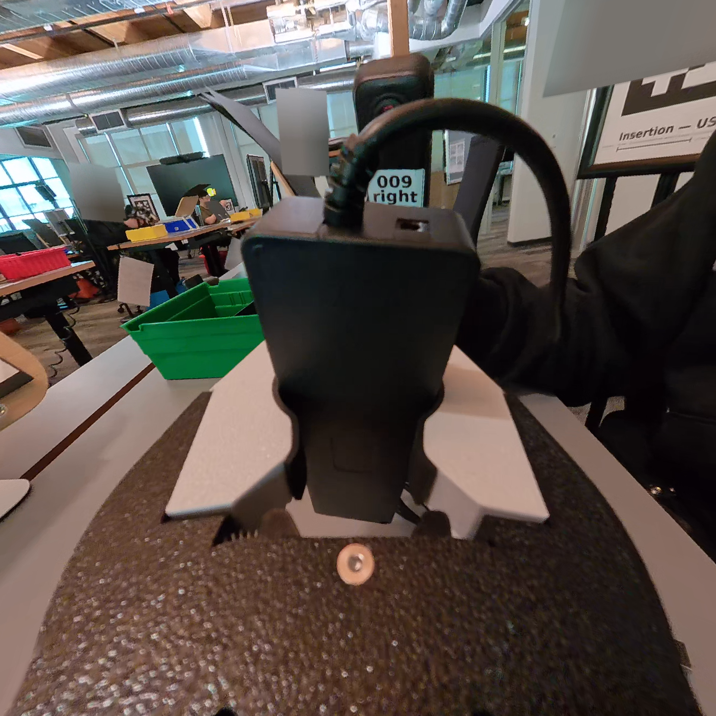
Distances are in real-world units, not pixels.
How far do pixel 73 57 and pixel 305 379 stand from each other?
7.050 meters

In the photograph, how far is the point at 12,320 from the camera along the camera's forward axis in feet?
11.838

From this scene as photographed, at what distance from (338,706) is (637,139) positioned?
779 millimetres

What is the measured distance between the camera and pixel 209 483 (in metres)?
0.066

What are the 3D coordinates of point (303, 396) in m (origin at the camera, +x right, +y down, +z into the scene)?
(-0.016, 0.012, 0.091)

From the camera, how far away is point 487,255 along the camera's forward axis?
362.8 cm

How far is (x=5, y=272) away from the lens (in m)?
1.560

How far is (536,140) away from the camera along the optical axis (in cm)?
6.4

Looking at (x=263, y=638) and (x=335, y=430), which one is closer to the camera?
(x=263, y=638)

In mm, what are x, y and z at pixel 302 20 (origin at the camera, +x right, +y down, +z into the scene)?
(-732, -4493, 3997)

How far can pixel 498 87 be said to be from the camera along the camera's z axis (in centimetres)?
389.2

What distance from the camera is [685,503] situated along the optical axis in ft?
0.839

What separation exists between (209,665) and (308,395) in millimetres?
59

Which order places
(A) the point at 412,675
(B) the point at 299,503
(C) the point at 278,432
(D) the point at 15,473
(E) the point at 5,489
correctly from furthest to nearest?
(D) the point at 15,473 > (E) the point at 5,489 > (B) the point at 299,503 > (C) the point at 278,432 > (A) the point at 412,675

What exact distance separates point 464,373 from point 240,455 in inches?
2.88

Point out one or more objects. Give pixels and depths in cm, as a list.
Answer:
- green bin (194, 341): 42.6 cm
- hub (360, 310): 6.9 cm

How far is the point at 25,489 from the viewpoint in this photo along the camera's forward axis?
12.33 inches

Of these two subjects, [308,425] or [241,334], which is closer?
[308,425]
